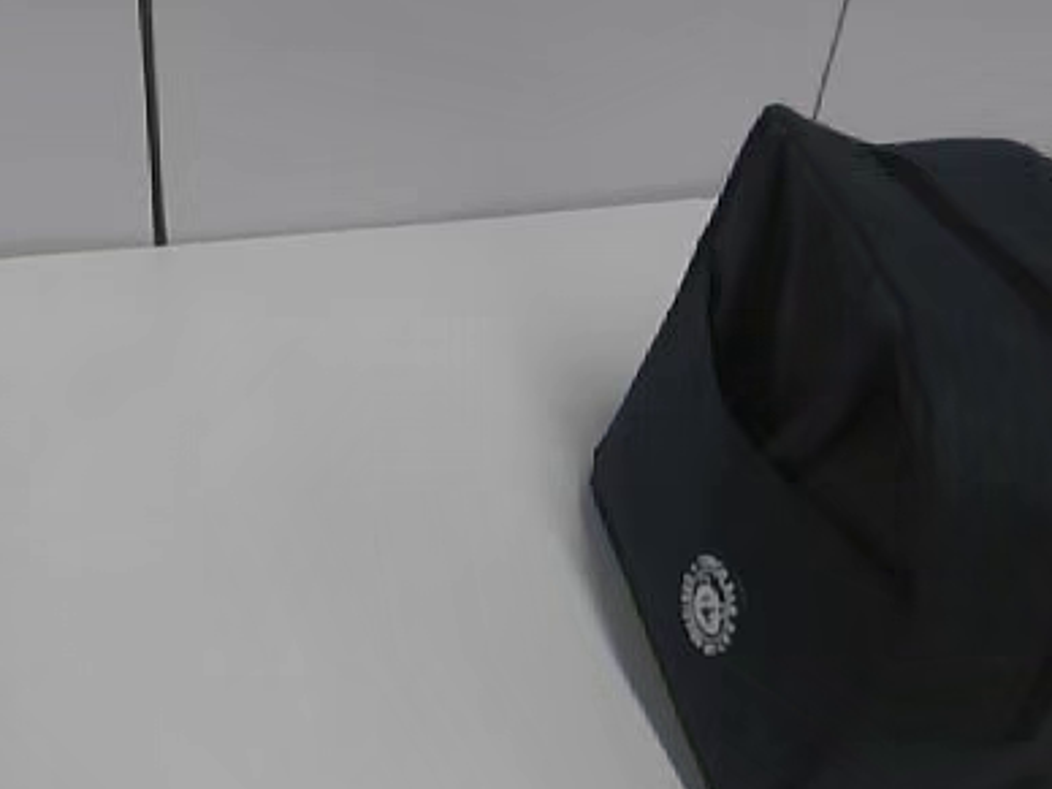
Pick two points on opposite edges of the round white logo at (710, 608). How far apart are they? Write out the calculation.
Real size ≈ 3.2 cm
Opposite edges: (710, 557), (710, 654)
Apparent size = 654 - 557 = 97 px
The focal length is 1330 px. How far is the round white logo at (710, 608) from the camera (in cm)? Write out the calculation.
Distance from the camera = focal length × real size / apparent size = 1330 × 3.2 / 97 = 43.9 cm
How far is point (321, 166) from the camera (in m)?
0.611
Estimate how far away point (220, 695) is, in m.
0.459
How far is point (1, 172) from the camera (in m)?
0.577
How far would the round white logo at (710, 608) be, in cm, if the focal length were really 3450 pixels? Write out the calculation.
Distance from the camera = focal length × real size / apparent size = 3450 × 3.2 / 97 = 113.8 cm
